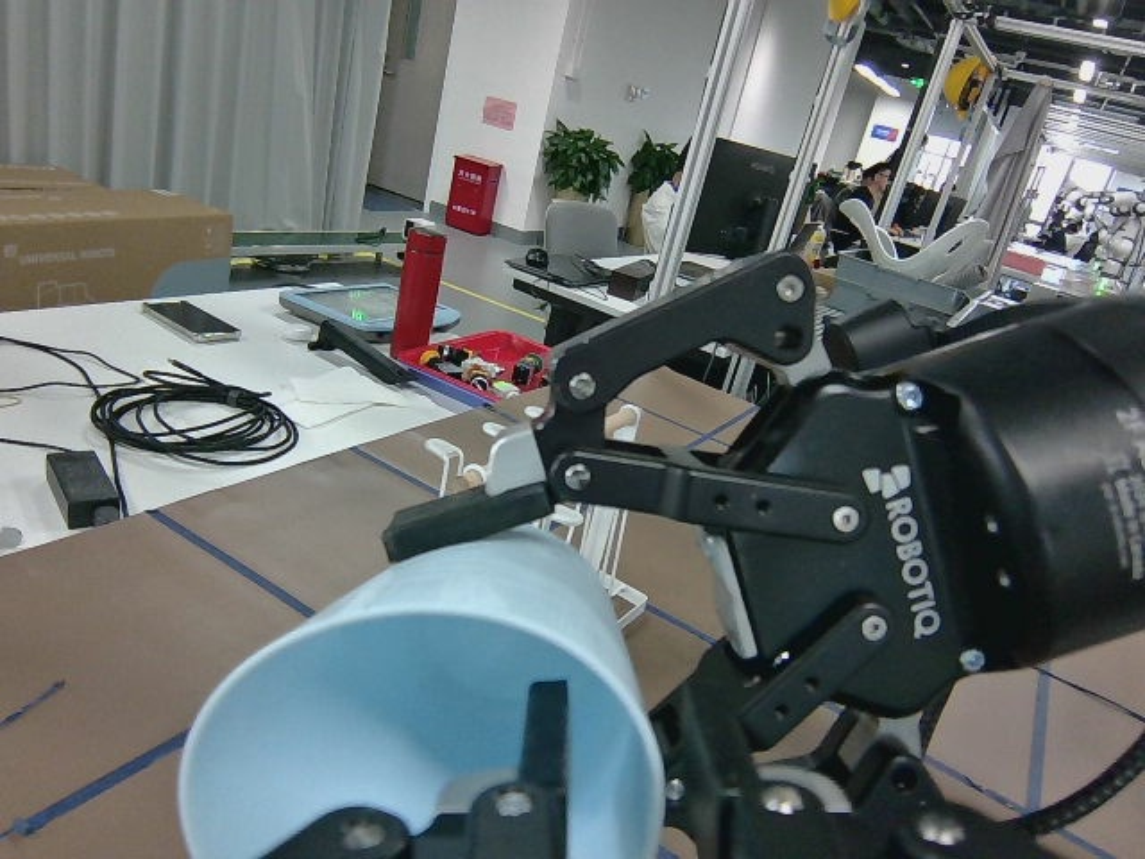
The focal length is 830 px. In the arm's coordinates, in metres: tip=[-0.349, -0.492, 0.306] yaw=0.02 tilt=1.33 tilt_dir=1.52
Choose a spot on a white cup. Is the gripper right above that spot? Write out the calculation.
White cup: pixel (387, 705)
Where the gripper would land: (632, 756)
Error right in the picture: about -0.051 m
Error up in the picture: about 0.021 m
Picture right, in the arm's axes = (cos(yaw), sin(yaw)) = (cos(0.02), sin(0.02)) = (1.000, 0.020)
Picture up, in the arm's axes = (-sin(yaw), cos(yaw)) = (-0.020, 1.000)
Move = error right * picture right + error up * picture up = -0.051 * (1.000, 0.020) + 0.021 * (-0.020, 1.000) = (-0.051, 0.020) m
New position = tip + move = (-0.349, -0.492) + (-0.051, 0.020) = (-0.400, -0.472) m
Distance to move = sqrt((-0.051)^2 + 0.020^2) = 0.055 m
Lined up (within 0.02 m)? 0.055 >= 0.02, so no
